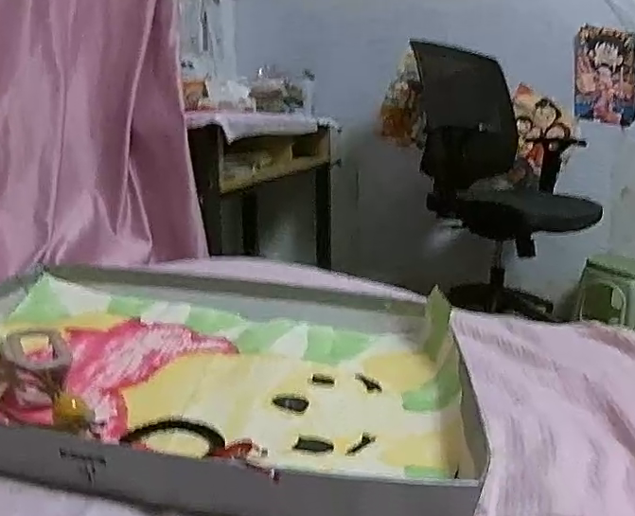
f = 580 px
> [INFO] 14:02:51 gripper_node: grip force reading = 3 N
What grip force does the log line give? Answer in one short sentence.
The log line gives a grip force of 3 N.
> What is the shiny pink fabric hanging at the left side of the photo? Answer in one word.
Curtain
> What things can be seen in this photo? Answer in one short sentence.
There is an open grey box with small items in it, a pink cloth, a pink curtain, a desk, a black office chair, a green stool and pictures on the wall.
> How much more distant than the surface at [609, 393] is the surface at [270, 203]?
Approx. 74.0 in
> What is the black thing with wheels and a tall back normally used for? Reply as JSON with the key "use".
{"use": "sitting"}
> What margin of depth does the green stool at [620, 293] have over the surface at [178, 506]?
Approx. 60.9 in
